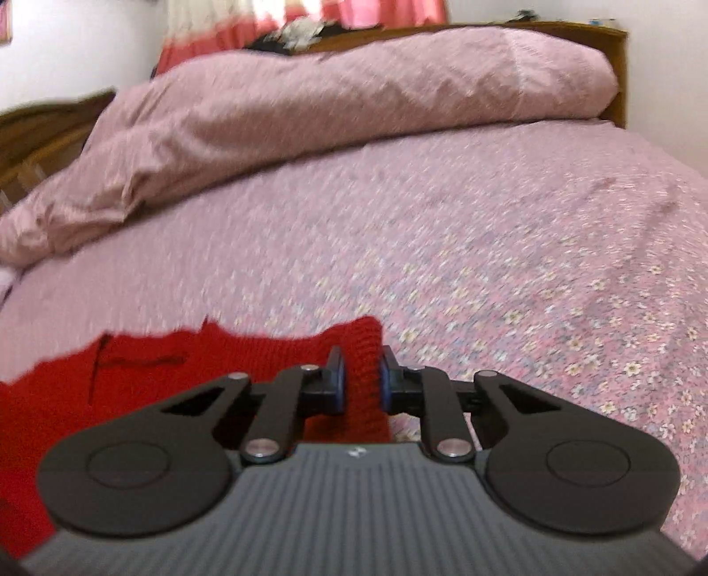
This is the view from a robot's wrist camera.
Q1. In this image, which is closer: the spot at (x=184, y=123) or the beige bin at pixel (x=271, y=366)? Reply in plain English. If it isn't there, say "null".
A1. null

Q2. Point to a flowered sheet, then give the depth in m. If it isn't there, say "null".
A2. (x=531, y=288), 0.218m

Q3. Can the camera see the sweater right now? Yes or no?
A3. Yes

